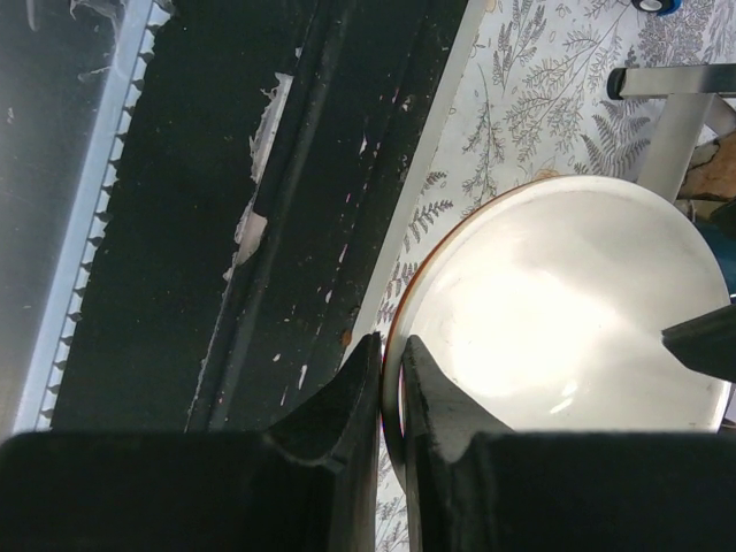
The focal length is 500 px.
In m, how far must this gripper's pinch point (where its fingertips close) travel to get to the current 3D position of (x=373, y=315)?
0.153

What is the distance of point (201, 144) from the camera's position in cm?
21.8

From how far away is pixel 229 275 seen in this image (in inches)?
9.53

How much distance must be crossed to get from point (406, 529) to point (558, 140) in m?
0.309

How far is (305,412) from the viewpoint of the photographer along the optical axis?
0.088 meters

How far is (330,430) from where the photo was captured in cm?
7.8

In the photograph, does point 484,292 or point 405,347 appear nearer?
point 405,347

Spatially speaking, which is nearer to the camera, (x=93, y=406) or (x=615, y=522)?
(x=615, y=522)

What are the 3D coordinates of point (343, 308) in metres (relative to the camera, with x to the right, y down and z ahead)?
(-0.014, 0.019, 0.289)

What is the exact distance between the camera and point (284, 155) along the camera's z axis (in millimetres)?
241

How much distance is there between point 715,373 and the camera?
0.131 metres

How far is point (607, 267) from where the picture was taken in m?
0.162

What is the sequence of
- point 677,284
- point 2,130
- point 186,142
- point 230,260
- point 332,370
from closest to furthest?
point 677,284 → point 2,130 → point 186,142 → point 230,260 → point 332,370

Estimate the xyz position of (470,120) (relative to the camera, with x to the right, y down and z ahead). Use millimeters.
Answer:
(63, -95, 302)

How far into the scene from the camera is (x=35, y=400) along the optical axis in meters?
0.210

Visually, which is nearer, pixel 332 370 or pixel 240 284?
pixel 240 284

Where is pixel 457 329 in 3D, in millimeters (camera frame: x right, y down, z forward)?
(29, 18, 161)

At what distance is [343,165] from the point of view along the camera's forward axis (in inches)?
10.29

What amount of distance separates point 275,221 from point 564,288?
5.59 inches

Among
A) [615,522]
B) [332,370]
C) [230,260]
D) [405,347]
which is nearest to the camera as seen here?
[615,522]

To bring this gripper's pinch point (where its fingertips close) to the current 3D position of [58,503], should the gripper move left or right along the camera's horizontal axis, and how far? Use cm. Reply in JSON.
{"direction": "left", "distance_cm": 2.7}

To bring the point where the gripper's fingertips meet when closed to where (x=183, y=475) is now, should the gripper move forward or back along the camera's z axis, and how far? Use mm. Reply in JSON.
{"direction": "back", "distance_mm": 117}

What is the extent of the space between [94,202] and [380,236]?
14.4 cm

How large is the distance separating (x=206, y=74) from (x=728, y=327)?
0.208m

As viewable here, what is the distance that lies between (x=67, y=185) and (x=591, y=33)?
33.5 centimetres

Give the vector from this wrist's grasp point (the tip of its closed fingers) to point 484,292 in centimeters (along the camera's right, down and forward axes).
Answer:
(3.1, -1.5, 1.2)

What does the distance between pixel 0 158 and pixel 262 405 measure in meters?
0.163
